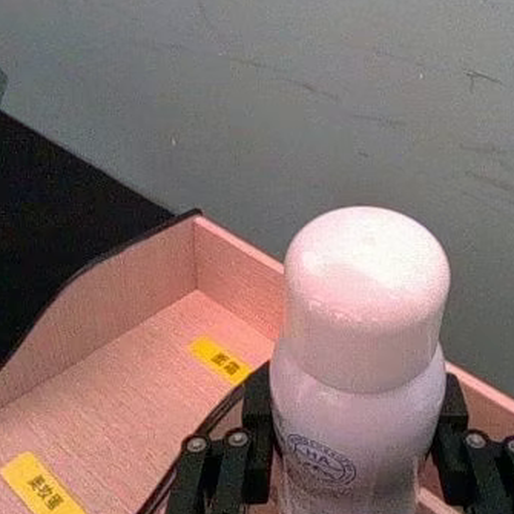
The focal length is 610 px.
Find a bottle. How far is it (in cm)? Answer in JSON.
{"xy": [356, 362], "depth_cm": 11.7}
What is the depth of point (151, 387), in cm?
31.0
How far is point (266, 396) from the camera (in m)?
0.148
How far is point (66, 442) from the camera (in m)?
0.281
